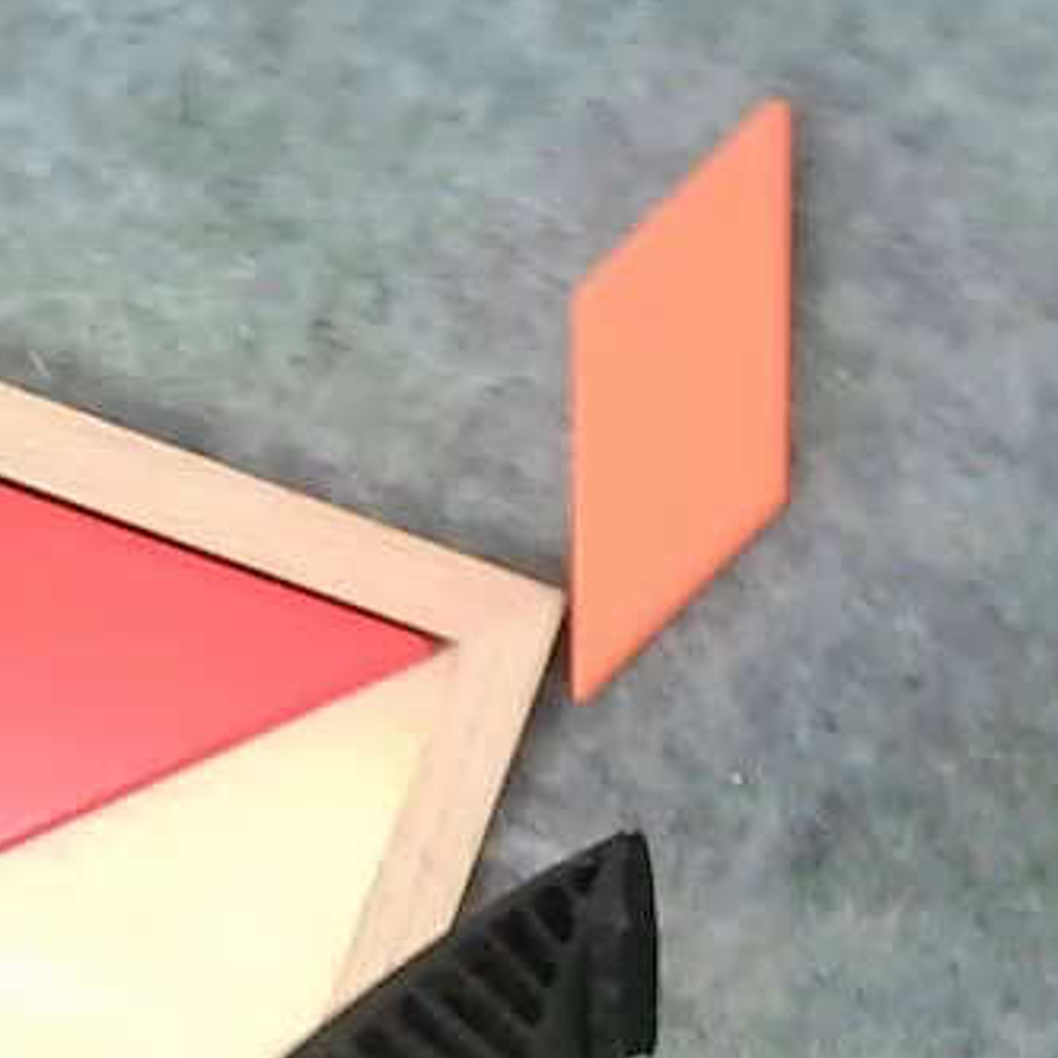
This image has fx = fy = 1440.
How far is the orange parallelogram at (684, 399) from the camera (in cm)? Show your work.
Physical size ~ 2.8 cm
Edges: (570, 398), (790, 401)
Size in pixels = sqrt((790 - 570)**2 + (401 - 398)**2) = 220 px
Distance = focal length * physical size / size in pixels = 1440 * 2.8 / 220 = 18.3 cm
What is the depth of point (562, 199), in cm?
18.1
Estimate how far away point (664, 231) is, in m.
0.176
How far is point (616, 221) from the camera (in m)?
0.182
